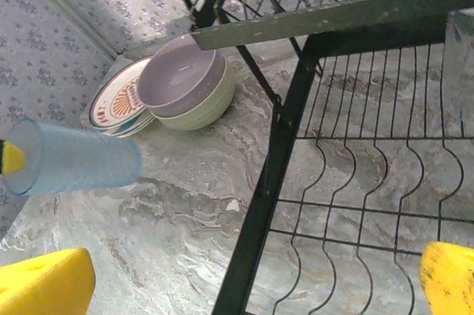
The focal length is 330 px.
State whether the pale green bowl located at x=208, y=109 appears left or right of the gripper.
left

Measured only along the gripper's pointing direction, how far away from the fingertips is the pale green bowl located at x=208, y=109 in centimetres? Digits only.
41.3

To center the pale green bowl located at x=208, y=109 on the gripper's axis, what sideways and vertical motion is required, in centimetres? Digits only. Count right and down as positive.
-6.9, 10.9

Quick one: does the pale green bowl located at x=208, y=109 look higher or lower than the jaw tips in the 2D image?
higher

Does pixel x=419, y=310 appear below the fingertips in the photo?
yes

